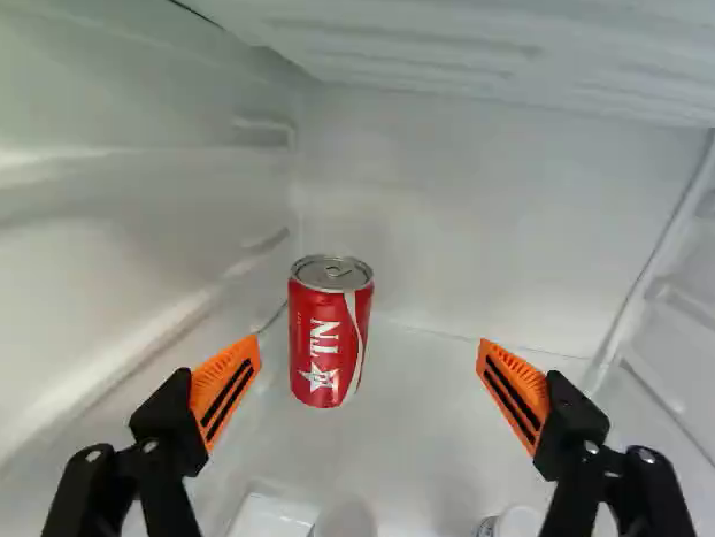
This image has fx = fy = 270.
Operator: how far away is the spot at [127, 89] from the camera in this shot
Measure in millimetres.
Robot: It's about 120 millimetres away.
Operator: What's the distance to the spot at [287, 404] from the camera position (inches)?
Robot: Roughly 13.4 inches.
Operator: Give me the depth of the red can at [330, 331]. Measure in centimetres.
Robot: That's 17.1 centimetres.
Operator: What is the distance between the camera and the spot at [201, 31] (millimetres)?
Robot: Estimated at 151 millimetres.
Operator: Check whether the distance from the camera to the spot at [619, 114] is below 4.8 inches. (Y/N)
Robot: N
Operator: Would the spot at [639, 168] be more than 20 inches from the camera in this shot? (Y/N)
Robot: N
